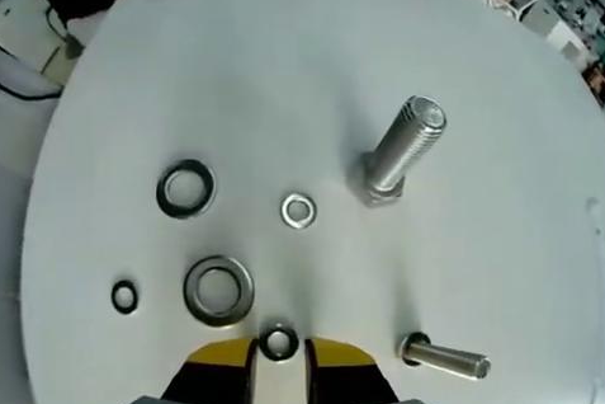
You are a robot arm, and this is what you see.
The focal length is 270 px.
| depth of the small washer seen at (297,198) | 14 cm |
| the small washer seen at (297,198) width across | 2 cm |
